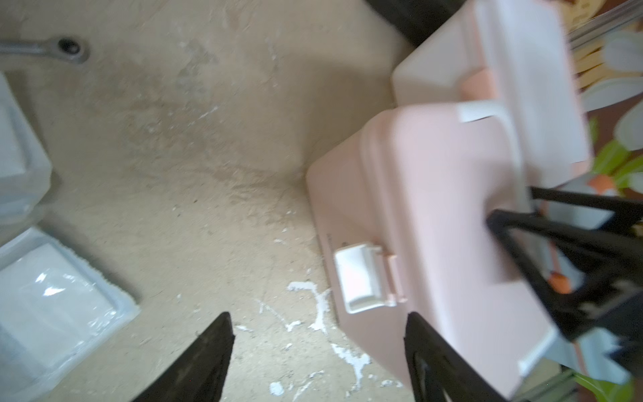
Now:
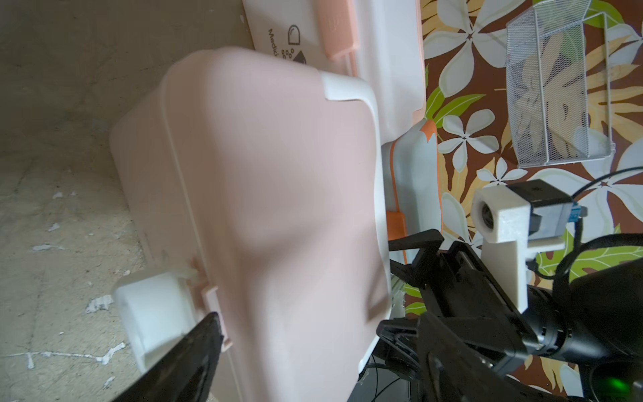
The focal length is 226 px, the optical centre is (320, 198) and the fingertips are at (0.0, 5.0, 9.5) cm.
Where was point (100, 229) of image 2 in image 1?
[301, 237]
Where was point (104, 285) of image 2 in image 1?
[298, 274]
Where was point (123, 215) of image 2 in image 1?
[312, 230]
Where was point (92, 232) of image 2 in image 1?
[298, 238]
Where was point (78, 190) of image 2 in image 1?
[296, 210]
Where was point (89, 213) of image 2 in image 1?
[298, 225]
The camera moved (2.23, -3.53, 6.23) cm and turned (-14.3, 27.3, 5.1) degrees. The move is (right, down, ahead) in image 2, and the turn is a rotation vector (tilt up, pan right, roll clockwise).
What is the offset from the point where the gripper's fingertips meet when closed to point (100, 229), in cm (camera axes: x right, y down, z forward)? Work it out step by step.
In image 1: (301, 237)
Lens distortion: small
Without the rotation = (301, 237) rotated by (14.3, -27.3, -5.1) degrees = (181, 188)
Parallax in x = 181 - 100 = 81 px
Pixels from centre = 181 - 320 = -139 px
Depth = (focal length * move right - pixels from centre * move ahead) / parallax = (226 * 2.23 - (-139) * 6.23) / 81 = (503.98 - (-865.97)) / 81 = 1369.95 / 81 = 16.9 cm
Right of the camera = (x - centre x) * depth / focal length = (100 - 320) * 16.9 / 226 = -16.5 cm
Down from the camera = (y - centre y) * depth / focal length = (229 - 198) * 16.9 / 226 = 2.3 cm
From the fingertips = (right, down, depth) - fingertips = (-16.5, 2.3, 16.9) - (0.0, 5.0, 9.5) = (-16.5, -2.7, 7.4) cm
If I closed now, would that point be between the fingertips? no
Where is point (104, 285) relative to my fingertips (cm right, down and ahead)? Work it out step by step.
In image 1: (298, 274)
Lens distortion: small
Without the rotation = (298, 274) rotated by (14.3, -27.3, -5.1) degrees = (184, 229)
Parallax in x = 184 - 104 = 80 px
Pixels from centre = 184 - 320 = -136 px
Depth = (focal length * move right - pixels from centre * move ahead) / parallax = (226 * 2.23 - (-136) * 6.23) / 80 = (503.98 - (-847.28)) / 80 = 1351.26 / 80 = 16.9 cm
Right of the camera ~ -16.2 cm
Down from the camera ~ 6.2 cm
From the fingertips = (right, down, depth) - fingertips = (-16.2, 6.2, 16.9) - (0.0, 5.0, 9.5) = (-16.2, 1.2, 7.4) cm
If I closed now, would that point be between the fingertips? no
